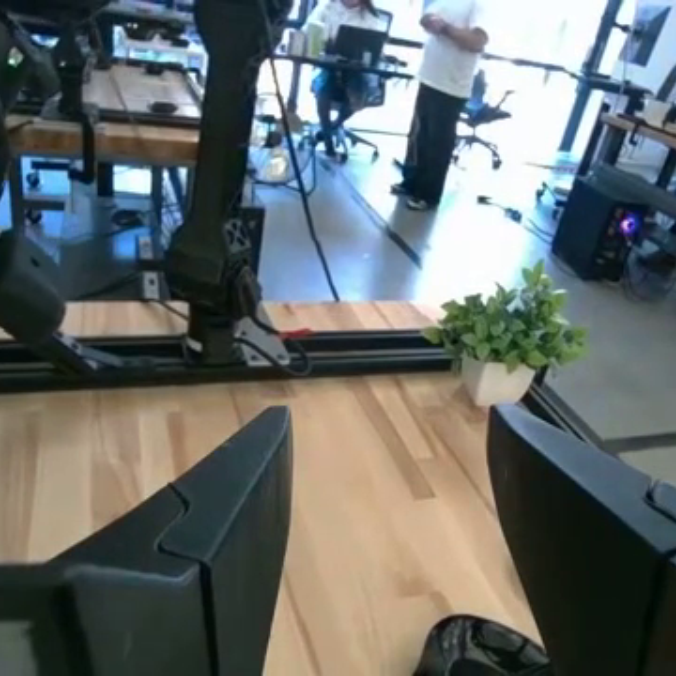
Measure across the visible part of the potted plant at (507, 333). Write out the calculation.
Physical size ≈ 14.4 cm
Opposite edges: (461, 366), (565, 293)
Apparent size = √((565 - 461)² + (366 - 293)²) = 127 px
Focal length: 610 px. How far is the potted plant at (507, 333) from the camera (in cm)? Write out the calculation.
Depth = focal length · physical size / apparent size = 610 · 14.4 / 127 = 69.2 cm
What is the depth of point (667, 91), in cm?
352.2
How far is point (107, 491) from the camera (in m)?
0.521
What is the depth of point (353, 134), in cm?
479.1
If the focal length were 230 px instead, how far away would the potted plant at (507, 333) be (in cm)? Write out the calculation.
Depth = focal length · physical size / apparent size = 230 · 14.4 / 127 = 26.1 cm
